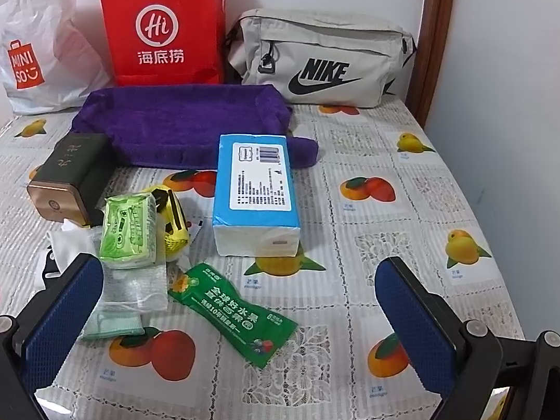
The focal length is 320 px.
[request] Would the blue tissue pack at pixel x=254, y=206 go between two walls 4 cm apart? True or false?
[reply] false
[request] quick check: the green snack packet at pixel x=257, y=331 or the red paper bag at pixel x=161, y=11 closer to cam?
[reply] green snack packet
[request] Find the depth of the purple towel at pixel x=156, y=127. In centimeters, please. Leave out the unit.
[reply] 54.8
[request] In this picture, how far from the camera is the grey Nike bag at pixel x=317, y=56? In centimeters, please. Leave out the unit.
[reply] 56.5
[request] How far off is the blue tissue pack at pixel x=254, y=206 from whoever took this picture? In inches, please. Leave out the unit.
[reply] 12.9
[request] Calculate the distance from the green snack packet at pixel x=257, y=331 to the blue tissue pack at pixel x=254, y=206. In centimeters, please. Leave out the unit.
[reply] 12.6
